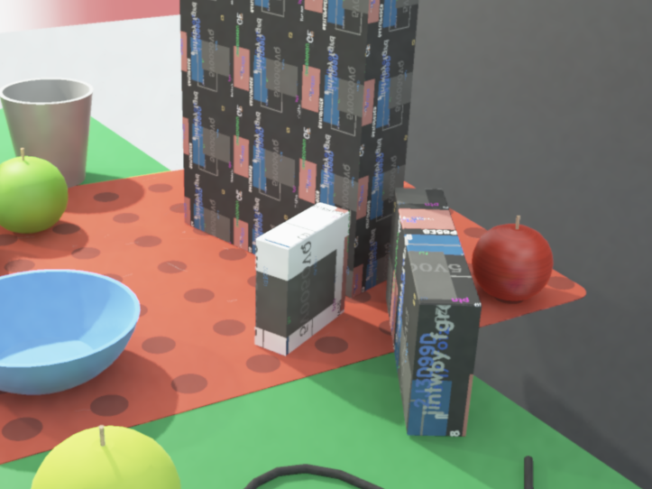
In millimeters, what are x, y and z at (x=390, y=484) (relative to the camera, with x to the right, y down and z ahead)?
(36, 133, 536)

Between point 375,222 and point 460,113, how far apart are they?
43.2 cm

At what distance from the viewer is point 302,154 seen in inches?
28.22

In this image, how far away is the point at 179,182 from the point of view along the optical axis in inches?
36.41

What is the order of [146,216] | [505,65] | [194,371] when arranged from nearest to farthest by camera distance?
[194,371]
[146,216]
[505,65]

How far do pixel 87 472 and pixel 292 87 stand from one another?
353 millimetres

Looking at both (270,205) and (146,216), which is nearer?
(270,205)

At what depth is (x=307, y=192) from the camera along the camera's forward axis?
0.725 meters

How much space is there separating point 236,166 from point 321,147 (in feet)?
0.319

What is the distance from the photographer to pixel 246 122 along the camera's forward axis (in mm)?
747

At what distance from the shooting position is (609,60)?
926 millimetres

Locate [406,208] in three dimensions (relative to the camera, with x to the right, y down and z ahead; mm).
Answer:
(55, -24, 658)

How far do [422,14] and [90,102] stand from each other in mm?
432

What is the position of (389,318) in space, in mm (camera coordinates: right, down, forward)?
(46, 53, 702)

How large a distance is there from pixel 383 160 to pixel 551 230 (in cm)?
39.2

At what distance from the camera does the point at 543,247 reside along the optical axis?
71.2 cm

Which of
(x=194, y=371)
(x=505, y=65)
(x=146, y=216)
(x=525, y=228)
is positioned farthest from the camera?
(x=505, y=65)

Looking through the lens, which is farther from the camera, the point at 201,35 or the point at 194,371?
the point at 201,35

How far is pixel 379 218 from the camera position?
0.722 meters

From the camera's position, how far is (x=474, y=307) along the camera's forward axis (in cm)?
53.9

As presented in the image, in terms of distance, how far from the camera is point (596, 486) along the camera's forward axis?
1.777 ft

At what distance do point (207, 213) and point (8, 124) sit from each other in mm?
214
